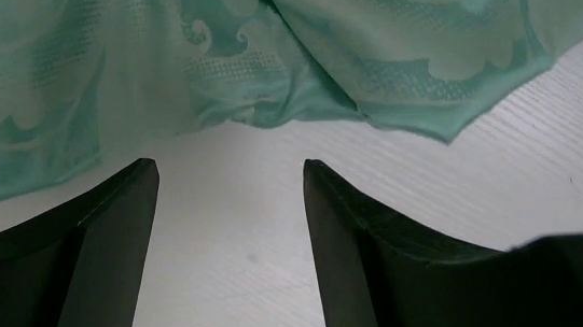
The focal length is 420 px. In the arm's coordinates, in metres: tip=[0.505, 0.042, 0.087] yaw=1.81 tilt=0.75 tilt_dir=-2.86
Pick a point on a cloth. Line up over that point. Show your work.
Cloth: pixel (98, 6)
Going straight down, the gripper lands at: (237, 135)
Gap right in the picture ≈ -0.054 m
Gap up in the picture ≈ 0.060 m
Picture right, in the arm's axes = (cos(yaw), sin(yaw)) = (cos(1.81), sin(1.81)) = (-0.237, 0.972)
Picture up, in the arm's axes = (-sin(yaw), cos(yaw)) = (-0.972, -0.237)
Move = gap right · picture right + gap up · picture up = -0.054 · (-0.237, 0.972) + 0.060 · (-0.972, -0.237) = (-0.046, -0.067) m
Target = tip + move = (0.505, 0.042) + (-0.046, -0.067) = (0.459, -0.025) m
Length of the move = √((-0.046)² + (-0.067)²) = 0.081 m
Already lined up (within 0.02 m)? 0.081 ≥ 0.02, so no
